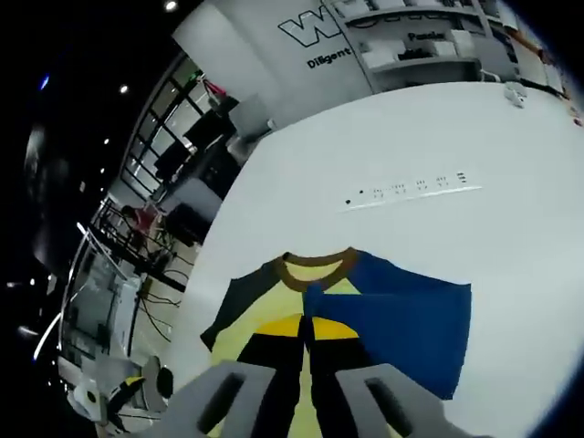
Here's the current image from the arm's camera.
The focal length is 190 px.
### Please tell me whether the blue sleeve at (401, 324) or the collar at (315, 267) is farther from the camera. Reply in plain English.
Of the blue sleeve at (401, 324) and the collar at (315, 267), the more remote from the camera is the collar.

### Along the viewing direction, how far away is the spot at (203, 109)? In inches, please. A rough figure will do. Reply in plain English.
In camera coordinates, the spot at (203, 109) has a depth of 106 in.

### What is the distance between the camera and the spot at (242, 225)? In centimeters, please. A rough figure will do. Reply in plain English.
From the viewpoint of this photo, the spot at (242, 225) is 51 cm away.

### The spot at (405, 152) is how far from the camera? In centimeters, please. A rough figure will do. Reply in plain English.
From where the picture was taken, the spot at (405, 152) is about 35 cm away.

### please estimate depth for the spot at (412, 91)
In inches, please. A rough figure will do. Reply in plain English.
Along the camera's viewing axis, the spot at (412, 91) is 20 in out.

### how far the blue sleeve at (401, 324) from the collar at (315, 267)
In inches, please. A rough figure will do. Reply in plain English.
The 3D distance between the blue sleeve at (401, 324) and the collar at (315, 267) comes to 7 in.

